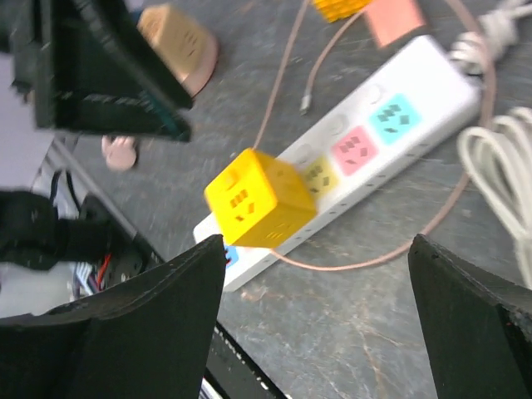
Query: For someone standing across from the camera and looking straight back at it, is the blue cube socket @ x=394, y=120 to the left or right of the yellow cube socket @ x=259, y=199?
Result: left
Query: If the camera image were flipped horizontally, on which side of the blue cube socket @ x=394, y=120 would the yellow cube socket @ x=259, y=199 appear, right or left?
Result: right
